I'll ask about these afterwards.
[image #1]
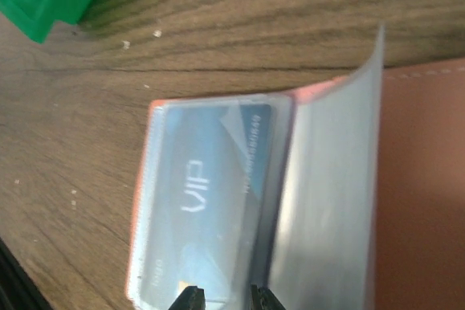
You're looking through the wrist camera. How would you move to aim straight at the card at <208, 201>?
Left 0.7cm / up 1.8cm.
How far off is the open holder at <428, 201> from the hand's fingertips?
6.4cm.
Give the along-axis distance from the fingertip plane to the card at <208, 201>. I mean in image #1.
3.4cm.
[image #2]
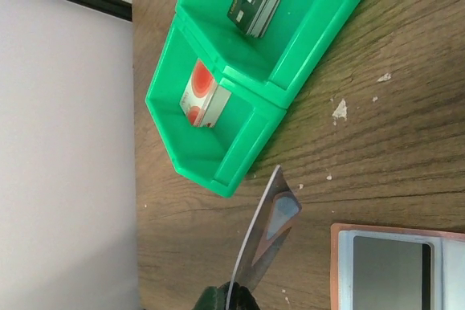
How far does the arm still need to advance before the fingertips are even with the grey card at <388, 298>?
10.2cm.
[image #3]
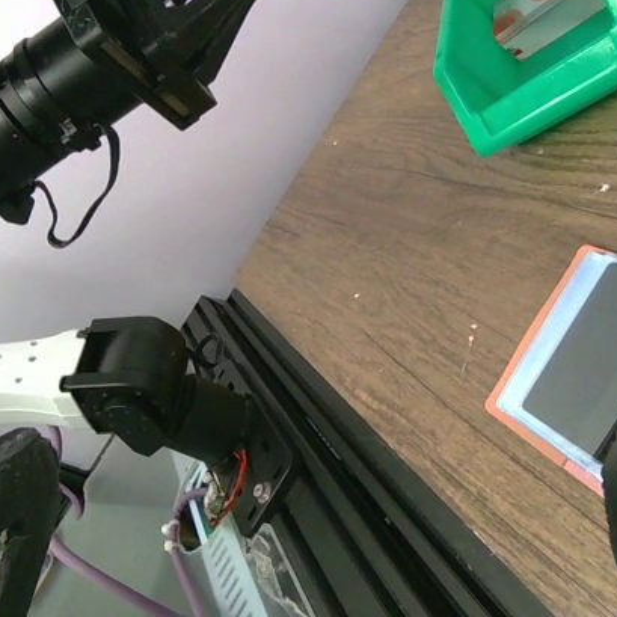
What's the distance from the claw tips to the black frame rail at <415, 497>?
26.5cm.
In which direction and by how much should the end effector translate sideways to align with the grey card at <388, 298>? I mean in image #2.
Right 11.8cm.
